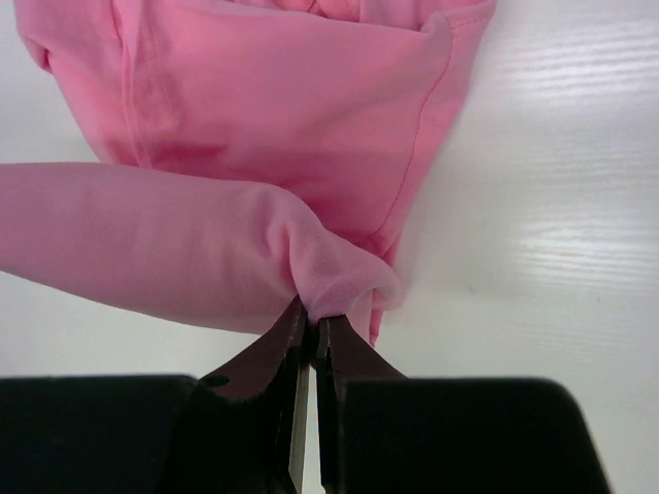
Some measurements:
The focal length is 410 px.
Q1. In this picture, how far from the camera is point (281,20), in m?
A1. 0.208 meters

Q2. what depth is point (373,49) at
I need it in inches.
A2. 7.9 inches

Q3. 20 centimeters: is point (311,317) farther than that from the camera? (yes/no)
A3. No

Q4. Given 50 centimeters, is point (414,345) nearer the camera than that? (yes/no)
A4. Yes

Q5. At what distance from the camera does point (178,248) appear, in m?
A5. 0.166 meters

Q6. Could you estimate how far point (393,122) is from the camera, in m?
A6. 0.220 meters

